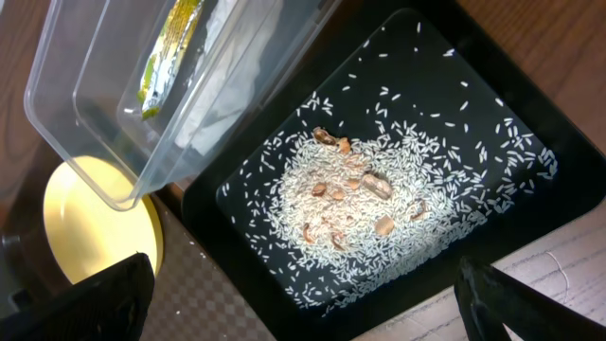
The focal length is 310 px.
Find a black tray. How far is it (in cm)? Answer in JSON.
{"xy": [545, 209], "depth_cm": 20.7}
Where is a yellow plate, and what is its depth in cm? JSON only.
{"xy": [98, 235], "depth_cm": 37.9}
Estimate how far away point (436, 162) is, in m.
0.23
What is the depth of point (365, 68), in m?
0.24
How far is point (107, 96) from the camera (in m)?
0.29
